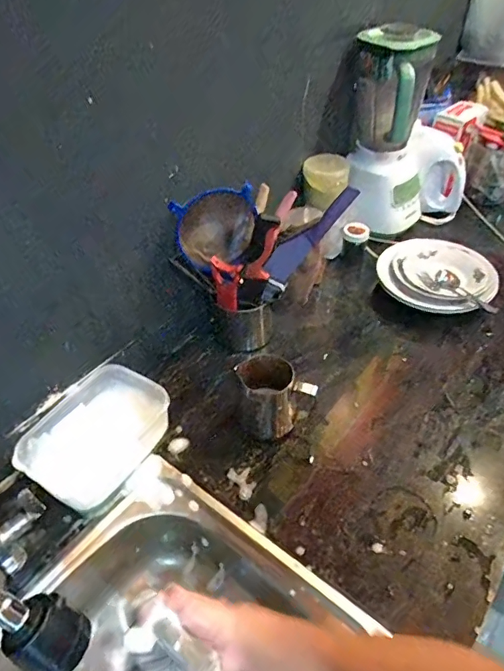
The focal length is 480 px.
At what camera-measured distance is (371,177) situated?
103.4cm

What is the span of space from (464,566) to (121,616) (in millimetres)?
419

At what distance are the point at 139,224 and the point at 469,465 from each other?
638 mm

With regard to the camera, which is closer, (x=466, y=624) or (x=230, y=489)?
(x=466, y=624)

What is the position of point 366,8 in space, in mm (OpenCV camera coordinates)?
(208, -591, 869)

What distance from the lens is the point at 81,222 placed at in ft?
2.539

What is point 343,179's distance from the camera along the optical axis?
3.105 feet

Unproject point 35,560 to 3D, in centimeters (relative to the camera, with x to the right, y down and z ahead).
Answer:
(-28.5, 29.6, 63.3)

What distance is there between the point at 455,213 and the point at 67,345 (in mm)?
922

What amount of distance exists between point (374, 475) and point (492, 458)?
178 mm

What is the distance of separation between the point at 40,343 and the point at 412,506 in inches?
24.33

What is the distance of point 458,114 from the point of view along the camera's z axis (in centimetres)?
115.8

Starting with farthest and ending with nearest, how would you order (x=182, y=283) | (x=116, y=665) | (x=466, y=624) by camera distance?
(x=182, y=283) → (x=466, y=624) → (x=116, y=665)

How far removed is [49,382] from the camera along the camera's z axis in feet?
2.590

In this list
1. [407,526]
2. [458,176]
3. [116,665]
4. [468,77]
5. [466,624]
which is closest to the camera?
[116,665]

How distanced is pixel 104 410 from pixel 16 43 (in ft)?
1.702

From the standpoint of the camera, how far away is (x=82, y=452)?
69.3 cm

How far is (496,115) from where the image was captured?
1.259 metres

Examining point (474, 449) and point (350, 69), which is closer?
point (474, 449)

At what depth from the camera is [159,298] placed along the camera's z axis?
2.751 feet

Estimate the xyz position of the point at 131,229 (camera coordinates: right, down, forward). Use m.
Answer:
(-0.202, -0.177, 0.804)

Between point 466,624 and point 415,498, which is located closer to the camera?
point 466,624

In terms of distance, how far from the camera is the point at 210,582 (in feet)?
2.287
